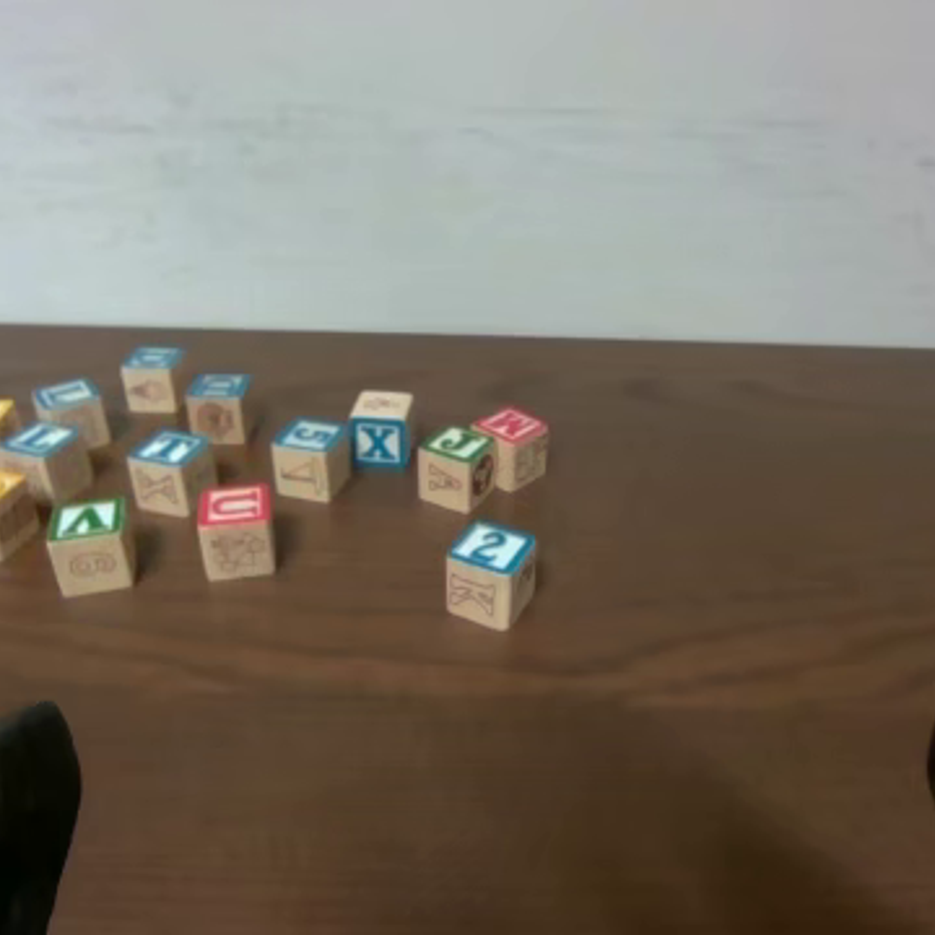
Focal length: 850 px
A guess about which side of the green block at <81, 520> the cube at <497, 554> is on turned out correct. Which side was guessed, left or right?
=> right
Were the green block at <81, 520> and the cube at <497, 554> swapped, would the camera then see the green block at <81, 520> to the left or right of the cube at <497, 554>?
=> right
